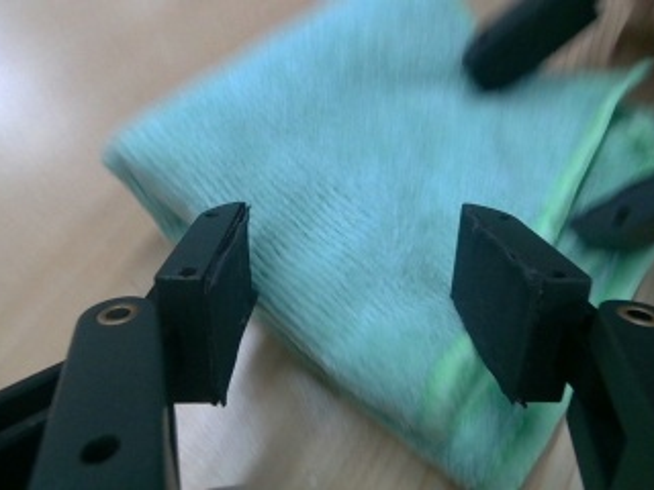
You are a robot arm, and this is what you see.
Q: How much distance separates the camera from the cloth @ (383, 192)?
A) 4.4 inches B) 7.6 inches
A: A) 4.4 inches
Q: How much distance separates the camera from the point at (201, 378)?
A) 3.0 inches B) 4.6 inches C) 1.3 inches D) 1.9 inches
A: A) 3.0 inches
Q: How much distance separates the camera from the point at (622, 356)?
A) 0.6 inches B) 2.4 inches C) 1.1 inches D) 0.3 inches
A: B) 2.4 inches
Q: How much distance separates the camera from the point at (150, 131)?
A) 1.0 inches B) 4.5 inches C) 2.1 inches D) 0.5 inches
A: B) 4.5 inches
